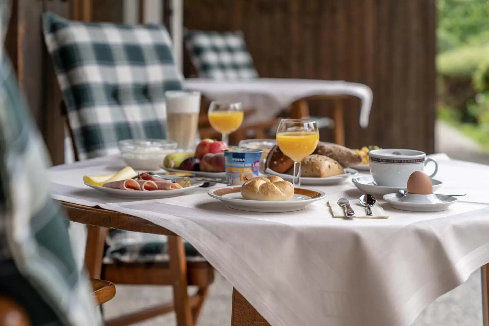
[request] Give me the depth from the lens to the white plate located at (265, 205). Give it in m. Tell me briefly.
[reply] Depth: 1.56m.
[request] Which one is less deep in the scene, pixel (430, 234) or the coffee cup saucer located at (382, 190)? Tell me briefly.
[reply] Pixel (430, 234) is nearer.
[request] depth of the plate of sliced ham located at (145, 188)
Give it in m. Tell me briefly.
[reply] Looks like 1.68m.
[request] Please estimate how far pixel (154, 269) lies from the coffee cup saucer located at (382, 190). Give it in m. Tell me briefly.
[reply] Straight line: 0.63m.
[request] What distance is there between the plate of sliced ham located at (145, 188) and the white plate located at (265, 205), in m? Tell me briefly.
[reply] approx 0.25m
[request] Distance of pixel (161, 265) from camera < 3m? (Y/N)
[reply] Y
